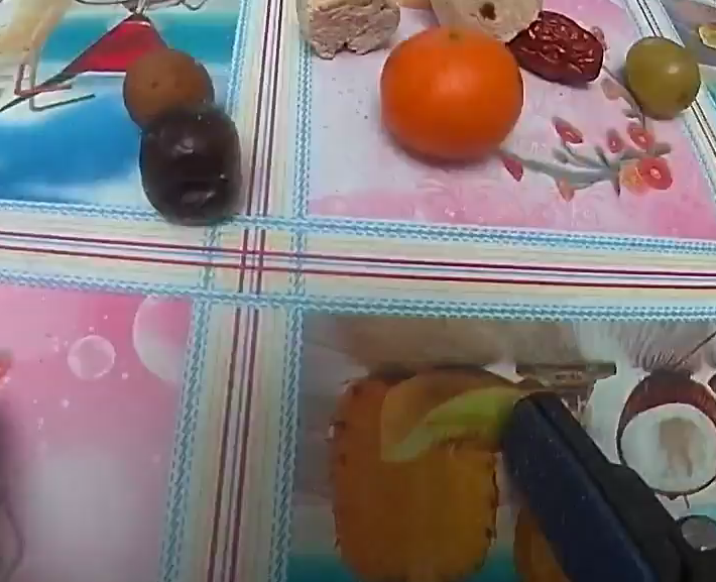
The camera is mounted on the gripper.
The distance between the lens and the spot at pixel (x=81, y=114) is 147 millimeters.
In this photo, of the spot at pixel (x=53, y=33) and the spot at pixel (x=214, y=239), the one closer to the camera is the spot at pixel (x=214, y=239).
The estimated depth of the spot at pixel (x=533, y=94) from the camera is 174 millimeters.
